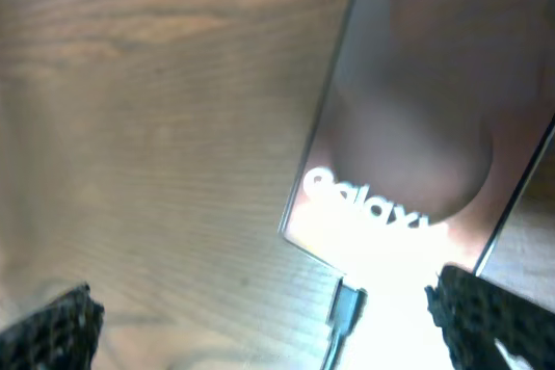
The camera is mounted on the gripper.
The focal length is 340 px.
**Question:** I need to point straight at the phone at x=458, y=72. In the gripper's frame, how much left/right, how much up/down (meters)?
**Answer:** right 0.069 meters, then up 0.058 meters

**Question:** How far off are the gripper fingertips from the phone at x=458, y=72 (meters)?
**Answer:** 0.102 meters

